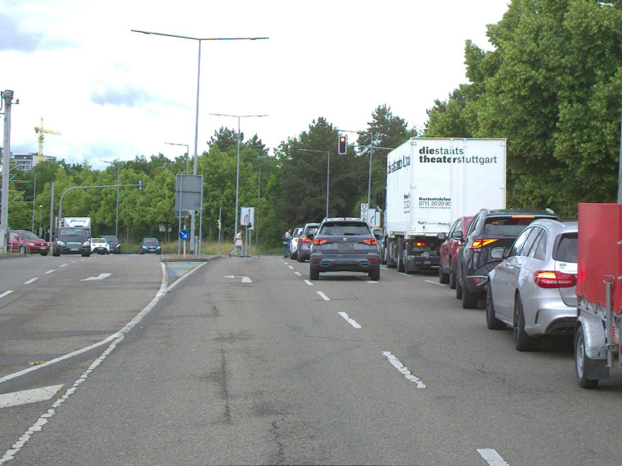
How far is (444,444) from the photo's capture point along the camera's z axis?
8.85 meters

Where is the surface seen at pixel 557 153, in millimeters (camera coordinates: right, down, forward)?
(8453, -2687, 45677)

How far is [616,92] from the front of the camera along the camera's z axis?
42080 millimetres

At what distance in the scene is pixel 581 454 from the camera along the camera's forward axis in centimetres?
852

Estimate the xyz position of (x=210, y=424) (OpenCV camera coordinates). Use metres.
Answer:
(-0.71, 1.35, 9.46)

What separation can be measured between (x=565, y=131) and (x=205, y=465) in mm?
36644

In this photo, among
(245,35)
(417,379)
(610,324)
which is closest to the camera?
(610,324)

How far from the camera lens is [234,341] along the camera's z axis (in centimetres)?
1542

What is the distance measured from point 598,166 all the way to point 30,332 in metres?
30.2

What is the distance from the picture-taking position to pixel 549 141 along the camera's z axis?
45.4 meters

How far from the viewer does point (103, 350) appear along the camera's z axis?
1437cm

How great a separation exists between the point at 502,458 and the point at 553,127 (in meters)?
37.7

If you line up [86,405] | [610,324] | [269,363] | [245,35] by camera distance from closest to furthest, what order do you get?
[86,405]
[610,324]
[269,363]
[245,35]

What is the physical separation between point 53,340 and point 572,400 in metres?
6.73

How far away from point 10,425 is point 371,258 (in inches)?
882

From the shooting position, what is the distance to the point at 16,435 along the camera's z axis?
29.4ft

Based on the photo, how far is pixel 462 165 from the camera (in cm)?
3541

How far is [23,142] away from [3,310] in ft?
153

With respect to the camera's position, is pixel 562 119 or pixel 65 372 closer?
pixel 65 372

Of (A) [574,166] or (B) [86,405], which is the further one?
(A) [574,166]

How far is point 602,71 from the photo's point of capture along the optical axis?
44340mm

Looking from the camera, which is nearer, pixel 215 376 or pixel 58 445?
pixel 58 445

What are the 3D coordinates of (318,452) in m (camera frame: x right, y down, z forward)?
(0.05, 1.38, 8.44)
